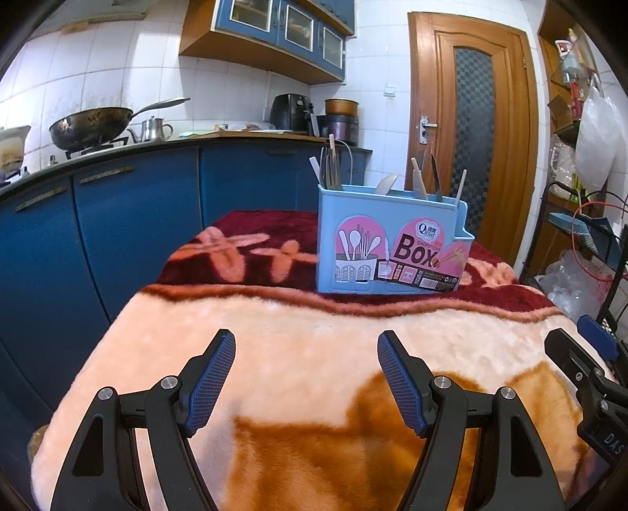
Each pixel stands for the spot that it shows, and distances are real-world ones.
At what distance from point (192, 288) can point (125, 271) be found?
0.459 metres

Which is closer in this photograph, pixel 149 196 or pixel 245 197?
pixel 149 196

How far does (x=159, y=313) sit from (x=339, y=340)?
0.174 metres

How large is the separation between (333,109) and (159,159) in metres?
1.207

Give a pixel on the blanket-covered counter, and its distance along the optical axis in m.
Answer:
(298, 354), 0.177 m

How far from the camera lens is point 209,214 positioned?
2.335ft

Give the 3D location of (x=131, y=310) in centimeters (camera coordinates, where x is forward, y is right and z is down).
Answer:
(20.2, -18.5, 4.4)

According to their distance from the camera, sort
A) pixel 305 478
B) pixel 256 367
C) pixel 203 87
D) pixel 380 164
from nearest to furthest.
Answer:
pixel 305 478
pixel 256 367
pixel 203 87
pixel 380 164

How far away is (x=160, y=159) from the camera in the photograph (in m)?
0.510

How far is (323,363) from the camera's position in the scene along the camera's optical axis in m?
0.171

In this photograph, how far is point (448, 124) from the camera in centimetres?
107.0

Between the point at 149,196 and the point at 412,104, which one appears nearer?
the point at 149,196

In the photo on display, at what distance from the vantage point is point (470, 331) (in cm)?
19.8

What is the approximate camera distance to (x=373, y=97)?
131.3cm

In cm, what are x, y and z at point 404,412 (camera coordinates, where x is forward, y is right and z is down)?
(7.5, 3.6, 5.4)

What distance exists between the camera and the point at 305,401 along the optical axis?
0.461ft

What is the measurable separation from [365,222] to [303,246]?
152 mm

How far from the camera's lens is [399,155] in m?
1.399
